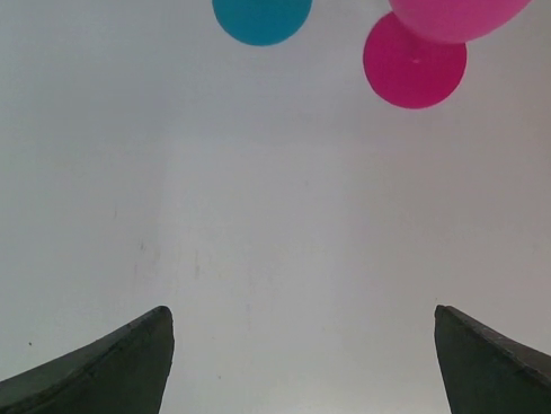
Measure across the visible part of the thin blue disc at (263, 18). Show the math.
Physical size ~ 6.7 cm
Edges: (216, 18), (305, 18)
Size in the image = 305 - 216 = 89 px
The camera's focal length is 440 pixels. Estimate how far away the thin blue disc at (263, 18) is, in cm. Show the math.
Depth = focal length * physical size / size in the image = 440 * 6.7 / 89 = 33.1 cm
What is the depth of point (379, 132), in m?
0.324
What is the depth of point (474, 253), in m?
0.323
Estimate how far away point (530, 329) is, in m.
0.323
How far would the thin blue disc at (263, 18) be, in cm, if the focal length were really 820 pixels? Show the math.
Depth = focal length * physical size / size in the image = 820 * 6.7 / 89 = 61.7 cm
